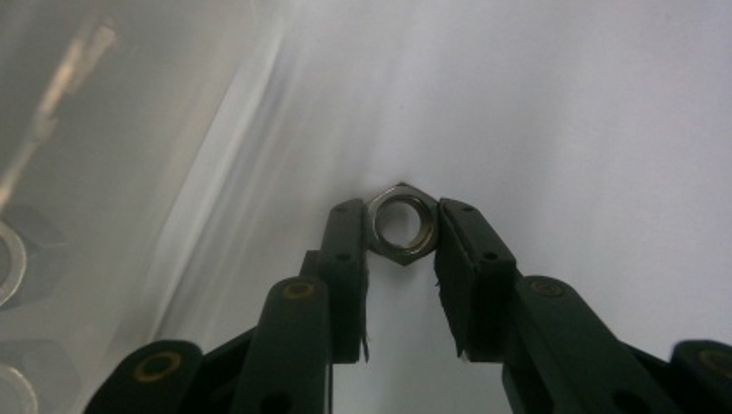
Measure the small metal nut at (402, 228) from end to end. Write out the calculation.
True size ≈ 2.0 cm
Edges: (402, 183), (402, 263)
Apparent size = 263 − 183 = 80 px
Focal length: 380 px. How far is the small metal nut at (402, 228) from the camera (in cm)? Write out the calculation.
Depth = focal length × true size ÷ apparent size = 380 × 2.0 ÷ 80 = 9.5 cm
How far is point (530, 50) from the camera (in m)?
0.128
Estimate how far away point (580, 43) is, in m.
0.131
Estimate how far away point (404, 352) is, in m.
0.121
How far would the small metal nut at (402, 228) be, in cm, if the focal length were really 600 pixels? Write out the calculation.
Depth = focal length × true size ÷ apparent size = 600 × 2.0 ÷ 80 = 15.0 cm
